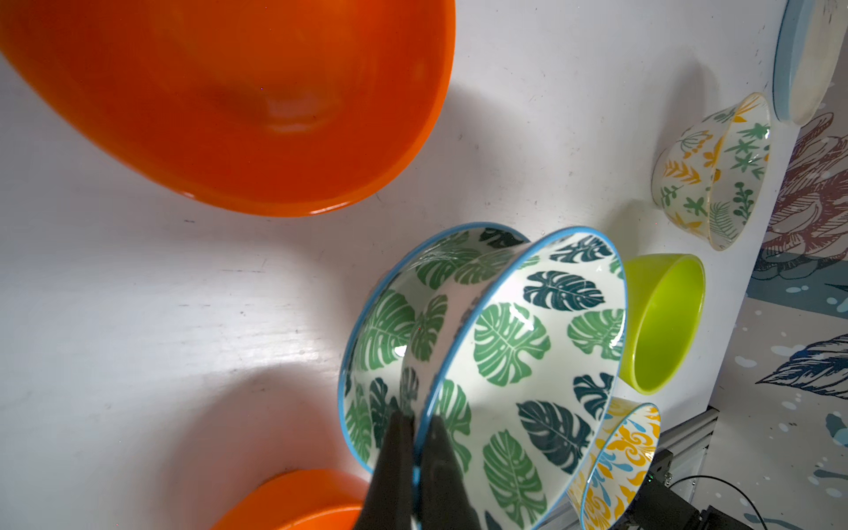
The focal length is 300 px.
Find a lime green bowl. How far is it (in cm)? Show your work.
Location: (649, 361)
Edge pixels: (659, 389), (665, 254)
Size in pixels = sqrt((665 - 659)^2 + (389 - 254)^2) = 135 px
Real size ≈ 11.3 cm
Distance from the camera = focal length * real size / size in pixels = 300 * 11.3 / 135 = 25.1 cm
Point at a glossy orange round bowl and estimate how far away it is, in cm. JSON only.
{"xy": [272, 105], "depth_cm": 11.7}
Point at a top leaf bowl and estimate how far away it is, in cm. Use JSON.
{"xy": [513, 356], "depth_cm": 16.3}
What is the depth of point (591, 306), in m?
0.144
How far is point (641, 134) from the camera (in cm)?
26.5
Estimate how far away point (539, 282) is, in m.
0.148
